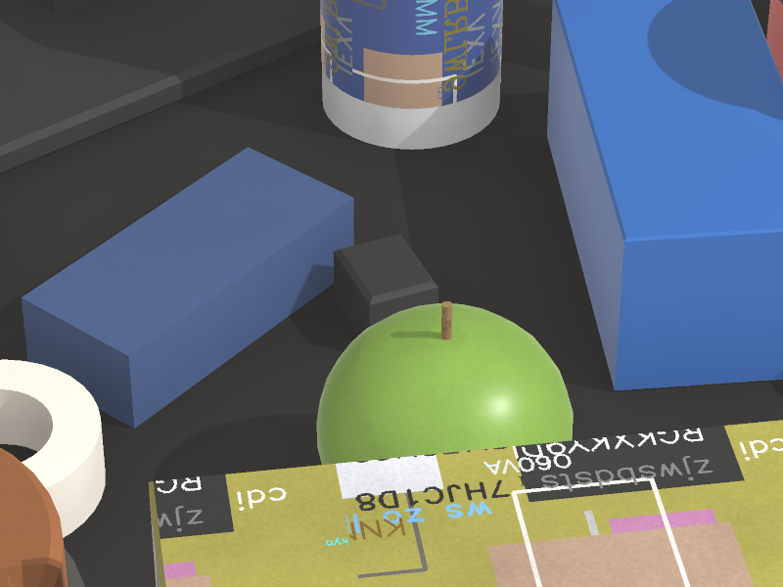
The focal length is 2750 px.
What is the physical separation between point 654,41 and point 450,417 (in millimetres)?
180

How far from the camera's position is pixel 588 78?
2.558 feet

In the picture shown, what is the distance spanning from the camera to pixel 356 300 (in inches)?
30.02

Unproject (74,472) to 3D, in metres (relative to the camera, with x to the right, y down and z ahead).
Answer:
(-0.080, 0.045, 0.697)

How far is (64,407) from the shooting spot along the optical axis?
2.349 feet

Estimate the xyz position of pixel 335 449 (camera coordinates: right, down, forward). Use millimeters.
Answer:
(-14, 38, 676)

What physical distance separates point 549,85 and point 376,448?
20.3 cm

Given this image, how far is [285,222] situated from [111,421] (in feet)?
0.252

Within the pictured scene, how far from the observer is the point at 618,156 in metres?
0.749

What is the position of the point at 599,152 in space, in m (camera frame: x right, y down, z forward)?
(0.057, -0.039, 0.752)

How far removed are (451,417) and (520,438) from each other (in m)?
0.018

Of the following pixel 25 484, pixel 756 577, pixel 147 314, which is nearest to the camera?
pixel 756 577

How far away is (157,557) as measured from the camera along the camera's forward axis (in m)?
0.457

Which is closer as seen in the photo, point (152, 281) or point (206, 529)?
point (206, 529)

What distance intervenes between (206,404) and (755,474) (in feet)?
0.979

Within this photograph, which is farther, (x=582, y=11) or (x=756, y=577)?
(x=582, y=11)

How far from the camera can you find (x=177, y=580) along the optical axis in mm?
450

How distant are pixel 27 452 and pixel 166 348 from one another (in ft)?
0.151

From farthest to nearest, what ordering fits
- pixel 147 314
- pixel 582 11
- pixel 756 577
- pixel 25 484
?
pixel 582 11
pixel 147 314
pixel 25 484
pixel 756 577

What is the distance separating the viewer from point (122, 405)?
2.416 ft

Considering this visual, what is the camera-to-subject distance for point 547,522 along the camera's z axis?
0.461 m

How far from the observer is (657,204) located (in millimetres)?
731
